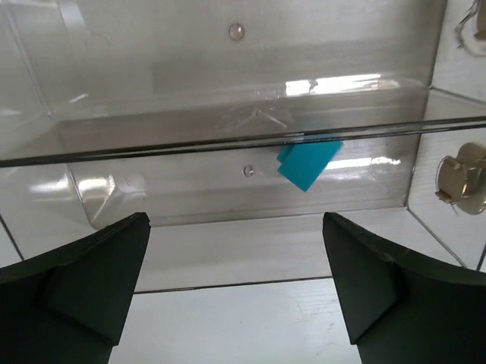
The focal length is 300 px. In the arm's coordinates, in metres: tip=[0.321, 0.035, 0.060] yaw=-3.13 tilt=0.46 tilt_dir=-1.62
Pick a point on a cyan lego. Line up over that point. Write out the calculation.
Cyan lego: at (307, 164)
Where the gripper would land: (234, 181)
Error right in the picture ≈ 0.040 m
Error up in the picture ≈ 0.020 m
Picture right, in the arm's axes = (cos(yaw), sin(yaw)) = (cos(-3.13), sin(-3.13)) = (-1.000, -0.012)
Picture up, in the arm's axes = (-sin(yaw), cos(yaw)) = (0.012, -1.000)
Move = error right × picture right + error up × picture up = 0.040 × (-1.000, -0.012) + 0.020 × (0.012, -1.000) = (-0.040, -0.020) m
Goal = tip + move = (0.321, 0.035) + (-0.040, -0.020) = (0.281, 0.015) m
Distance to move = √((-0.040)² + (-0.020)²) = 0.045 m
Lined up to begin with (within 0.02 m)? 0.045 ≥ 0.02, so no
